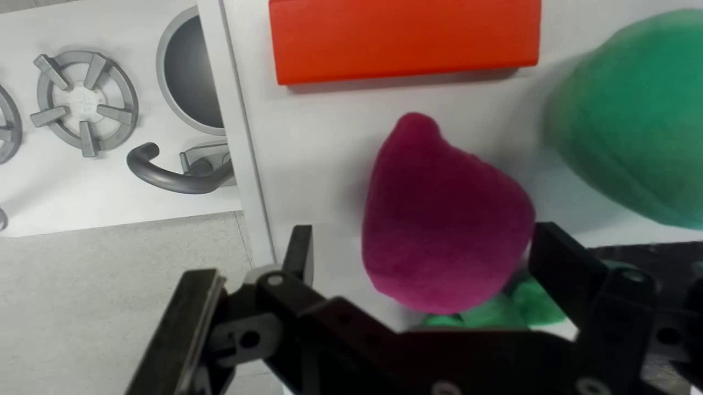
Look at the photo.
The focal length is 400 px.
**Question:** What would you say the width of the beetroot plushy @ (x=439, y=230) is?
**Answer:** about 5.8 centimetres

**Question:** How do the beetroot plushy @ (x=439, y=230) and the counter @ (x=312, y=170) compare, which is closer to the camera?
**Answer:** the beetroot plushy

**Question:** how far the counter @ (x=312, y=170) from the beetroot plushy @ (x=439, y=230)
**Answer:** about 6.0 centimetres

